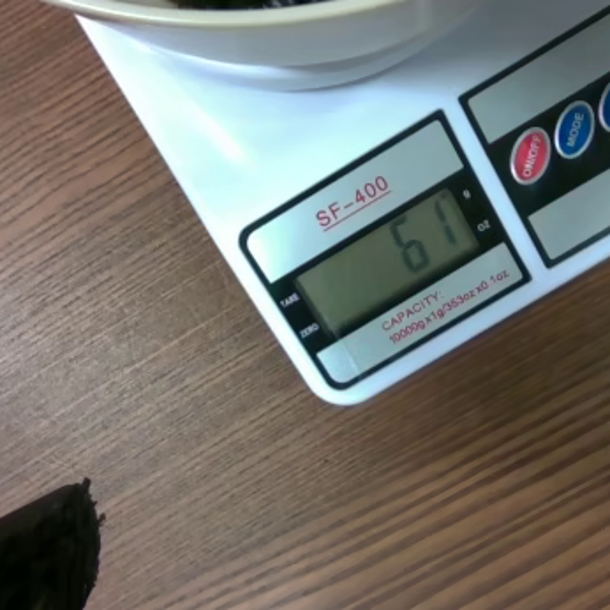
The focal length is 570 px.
real length of the display ... 2.0 inches
the display aperture needed ... 0.7 inches
lens-to-scale distance ... 6.4 inches
the display depth (from camera) ... 6.5 inches
